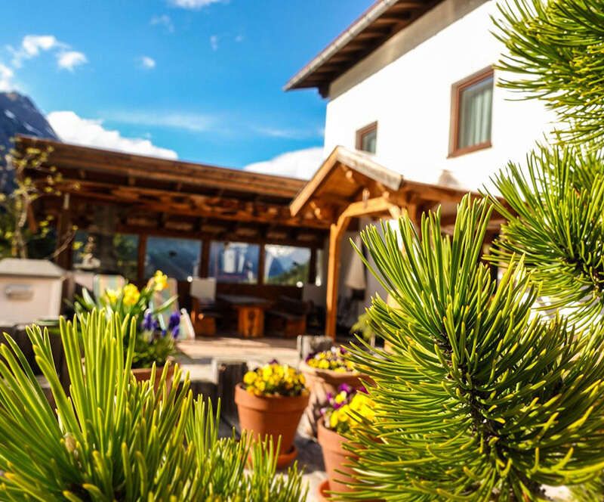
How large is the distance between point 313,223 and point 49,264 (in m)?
7.73

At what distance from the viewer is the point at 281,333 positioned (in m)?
11.9

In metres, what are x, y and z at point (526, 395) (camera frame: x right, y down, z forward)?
(0.25, 0.16, 0.49)

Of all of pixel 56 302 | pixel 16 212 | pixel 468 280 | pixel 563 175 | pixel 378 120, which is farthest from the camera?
pixel 16 212

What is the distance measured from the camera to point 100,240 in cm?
1124

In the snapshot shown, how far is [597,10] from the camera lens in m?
0.78

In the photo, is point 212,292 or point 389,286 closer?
point 389,286

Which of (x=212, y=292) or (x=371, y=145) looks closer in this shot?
(x=371, y=145)

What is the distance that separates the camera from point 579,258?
2.57 ft

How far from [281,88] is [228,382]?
8.55m

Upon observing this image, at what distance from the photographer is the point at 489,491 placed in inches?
18.5

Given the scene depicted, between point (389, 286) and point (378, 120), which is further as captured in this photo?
point (378, 120)

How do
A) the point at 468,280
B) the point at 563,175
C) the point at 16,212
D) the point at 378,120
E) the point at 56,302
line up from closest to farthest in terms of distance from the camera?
1. the point at 468,280
2. the point at 563,175
3. the point at 56,302
4. the point at 378,120
5. the point at 16,212

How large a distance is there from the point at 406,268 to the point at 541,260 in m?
0.48

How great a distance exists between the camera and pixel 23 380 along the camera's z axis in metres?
0.37

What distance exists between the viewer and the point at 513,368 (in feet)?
1.68

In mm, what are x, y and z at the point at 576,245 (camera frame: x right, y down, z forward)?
(486, -10, 774)

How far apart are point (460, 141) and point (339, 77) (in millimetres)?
4158

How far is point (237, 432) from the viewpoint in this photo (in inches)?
174

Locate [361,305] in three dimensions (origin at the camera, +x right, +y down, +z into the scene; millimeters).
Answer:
(1512, 1396, 11148)

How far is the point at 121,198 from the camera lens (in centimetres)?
1101

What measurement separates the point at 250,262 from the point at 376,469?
3459cm

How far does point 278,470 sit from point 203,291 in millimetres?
9098
